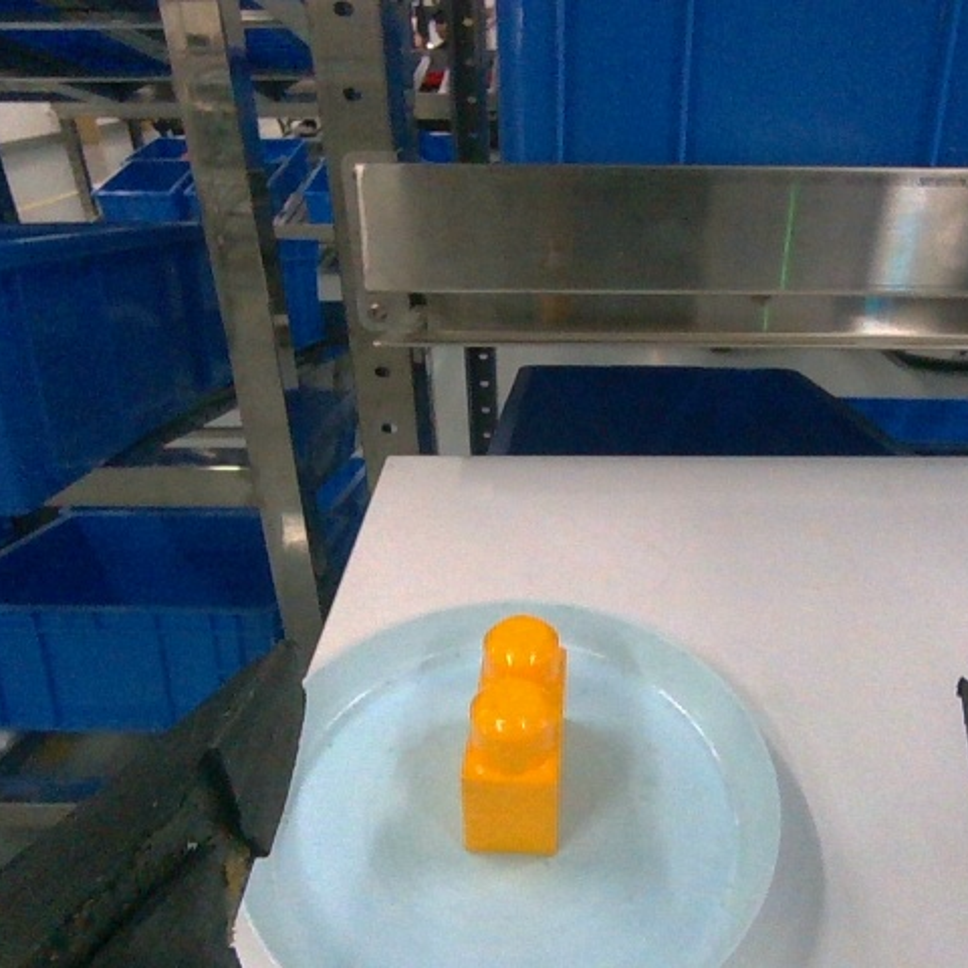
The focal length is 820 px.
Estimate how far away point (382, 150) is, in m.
0.553
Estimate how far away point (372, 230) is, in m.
0.456
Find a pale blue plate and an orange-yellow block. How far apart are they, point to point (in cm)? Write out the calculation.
Pale blue plate: pixel (704, 805), depth ~ 28.8 cm
Orange-yellow block: pixel (509, 767), depth ~ 25.1 cm
Offset in the image plane ~ 7.2 cm
Depth offset = 28.8 - 25.1 = 3.7 cm
Straight-line distance = sqrt(offset in the image plane**2 + depth offset**2) = sqrt(7.2**2 + 3.7**2) = 8.1 cm
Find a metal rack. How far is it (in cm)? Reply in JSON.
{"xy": [238, 303], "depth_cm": 59.5}
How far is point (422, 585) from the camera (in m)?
0.410
